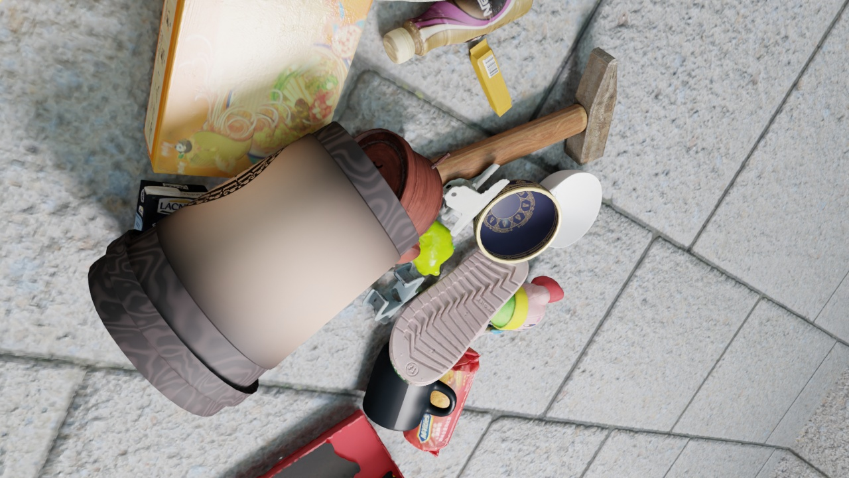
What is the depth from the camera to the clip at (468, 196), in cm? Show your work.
Opposite edges: (498, 164), (440, 222)
True size across the line of sight ≈ 9.8 cm
Apparent size = √((498 − 440)² + (222 − 164)²) = 82 px
Focal length ≈ 610 px
Depth = focal length × true size ÷ apparent size = 610 × 9.8 ÷ 82 = 72.9 cm
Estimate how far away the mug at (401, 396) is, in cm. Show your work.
Opposite edges: (375, 360), (452, 412)
True size across the line of sight ≈ 12.5 cm
Apparent size = √((452 − 375)² + (412 − 360)²) = 93 px
Depth = focal length × true size ÷ apparent size = 610 × 12.5 ÷ 93 = 82.0 cm
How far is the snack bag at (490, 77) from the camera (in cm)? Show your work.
Opposite edges: (474, 40), (505, 113)
True size across the line of sight ≈ 9.3 cm
Apparent size = √((505 − 474)² + (113 − 40)²) = 79 px
Depth = focal length × true size ÷ apparent size = 610 × 9.3 ÷ 79 = 71.8 cm
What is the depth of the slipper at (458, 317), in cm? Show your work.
Opposite edges: (523, 262), (414, 385)
True size across the line of sight ≈ 21.8 cm
Apparent size = √((523 − 414)² + (385 − 262)²) = 164 px
Depth = focal length × true size ÷ apparent size = 610 × 21.8 ÷ 164 = 81.1 cm
